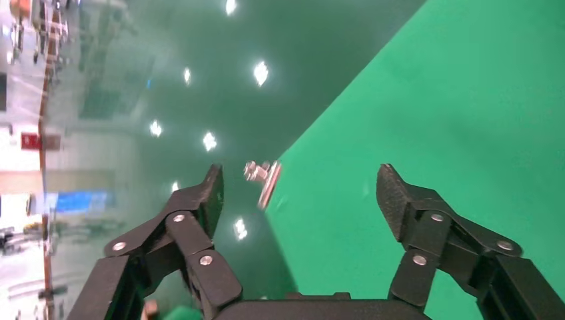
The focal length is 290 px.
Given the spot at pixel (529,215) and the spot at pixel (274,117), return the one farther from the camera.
The spot at pixel (274,117) is further away.
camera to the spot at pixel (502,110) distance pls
Maybe 9.4 inches.
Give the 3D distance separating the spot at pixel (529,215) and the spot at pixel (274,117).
I'd say 12.5 inches.
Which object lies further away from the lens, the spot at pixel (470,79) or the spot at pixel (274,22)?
The spot at pixel (274,22) lies farther out.
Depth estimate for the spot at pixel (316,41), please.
Somewhere near 15.3 inches.
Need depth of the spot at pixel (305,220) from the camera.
The depth is 14.7 inches.
